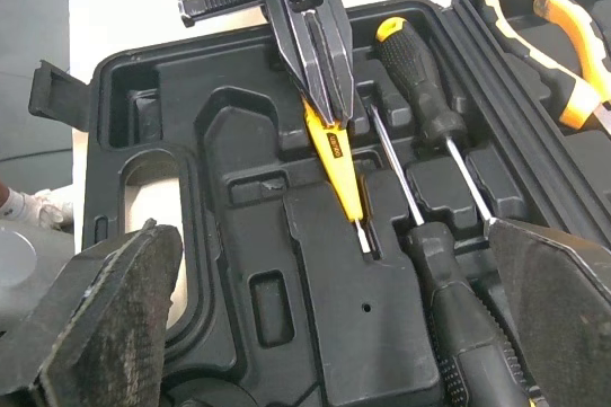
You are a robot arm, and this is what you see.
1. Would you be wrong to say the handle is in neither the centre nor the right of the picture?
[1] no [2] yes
2
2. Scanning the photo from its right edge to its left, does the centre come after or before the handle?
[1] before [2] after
2
